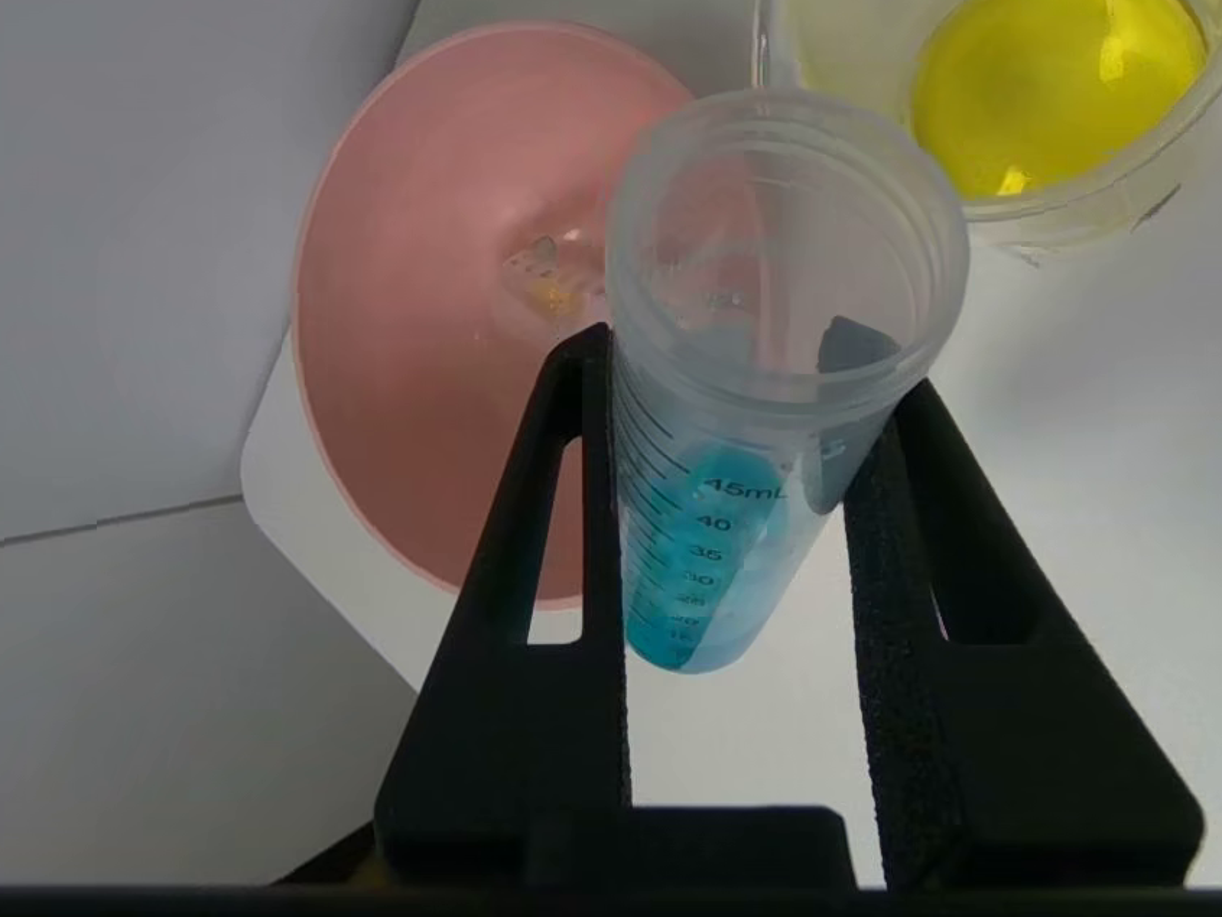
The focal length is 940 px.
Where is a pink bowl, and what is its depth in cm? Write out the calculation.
Location: (481, 153)
Edges: (341, 486), (559, 23)
Size in pixels = √((559 - 341)² + (486 - 23)²) = 512 px
Physical size ≈ 14.2 cm
Distance from the camera = focal length × physical size / size in pixels = 940 × 14.2 / 512 = 26.1 cm
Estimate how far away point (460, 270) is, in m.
0.305
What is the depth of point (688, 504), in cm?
11.1
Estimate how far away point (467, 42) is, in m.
0.239
